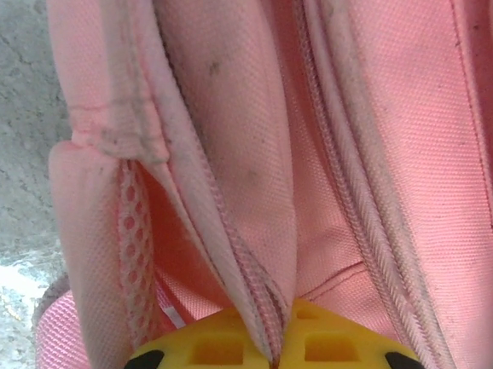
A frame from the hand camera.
<question>quick check: the zipper located at (354, 152) left or right of the tool tip
(a) right
(b) left</question>
<answer>a</answer>
<question>can u tell if the backpack located at (320, 144) is left or right of gripper
(a) left
(b) right</question>
<answer>b</answer>
<question>How far ahead of your fingertips is the backpack located at (320, 144), counting only the way the gripper faces?
(a) 0.015m
(b) 0.027m</question>
<answer>b</answer>
<question>In the gripper frame, how far must I translate up or down so I'm aligned with the zipper located at (354, 152)?
(a) up by 0.039m
(b) down by 0.039m</question>
<answer>a</answer>
